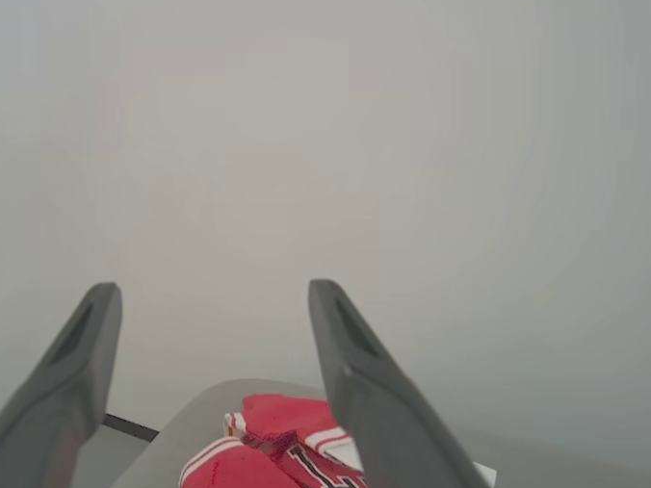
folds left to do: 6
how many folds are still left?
There are 6 folds left.

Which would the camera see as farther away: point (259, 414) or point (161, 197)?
Point (161, 197)

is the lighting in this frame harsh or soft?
It's soft and fairly even, with no harsh shadows on the wall.

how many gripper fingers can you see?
Two gripper fingers are visible.

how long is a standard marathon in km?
A marathon is about 42.2 km long.

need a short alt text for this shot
Red and white fabric below an open gripper

